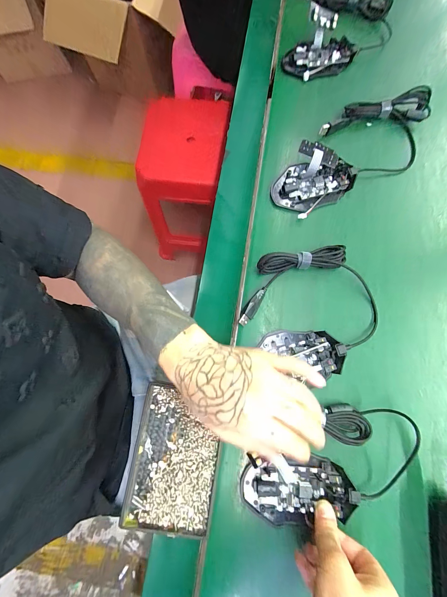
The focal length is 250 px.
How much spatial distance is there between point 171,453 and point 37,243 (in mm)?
255

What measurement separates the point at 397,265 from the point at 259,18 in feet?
1.678

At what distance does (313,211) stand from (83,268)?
1.016 ft

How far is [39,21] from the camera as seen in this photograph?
53.84 inches

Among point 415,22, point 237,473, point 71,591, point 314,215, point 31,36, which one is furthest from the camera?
point 31,36

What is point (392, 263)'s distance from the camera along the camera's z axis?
0.339m

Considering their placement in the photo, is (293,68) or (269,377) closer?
(269,377)

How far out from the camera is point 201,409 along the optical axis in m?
0.217

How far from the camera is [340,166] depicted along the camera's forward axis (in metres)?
0.346

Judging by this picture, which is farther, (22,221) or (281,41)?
(281,41)

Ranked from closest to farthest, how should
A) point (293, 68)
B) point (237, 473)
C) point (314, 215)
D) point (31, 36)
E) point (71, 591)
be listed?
1. point (237, 473)
2. point (314, 215)
3. point (293, 68)
4. point (71, 591)
5. point (31, 36)

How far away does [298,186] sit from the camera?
13.73 inches

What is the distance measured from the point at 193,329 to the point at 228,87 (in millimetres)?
1033

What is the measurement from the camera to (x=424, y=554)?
0.291 meters

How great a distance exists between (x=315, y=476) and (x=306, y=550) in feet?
0.214

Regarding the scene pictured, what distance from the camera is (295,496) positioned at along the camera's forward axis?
26.5 cm

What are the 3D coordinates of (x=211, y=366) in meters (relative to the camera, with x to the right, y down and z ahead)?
(-0.011, 0.062, 0.224)

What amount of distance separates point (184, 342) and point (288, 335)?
0.137 metres

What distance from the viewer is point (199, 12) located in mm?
671

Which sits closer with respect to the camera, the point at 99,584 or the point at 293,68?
the point at 293,68

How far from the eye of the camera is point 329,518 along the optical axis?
0.244m

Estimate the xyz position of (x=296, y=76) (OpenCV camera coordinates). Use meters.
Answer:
(0.122, -0.371, 0.414)

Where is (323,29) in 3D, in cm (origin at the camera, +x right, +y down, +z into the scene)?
(16.5, -44.5, 41.0)
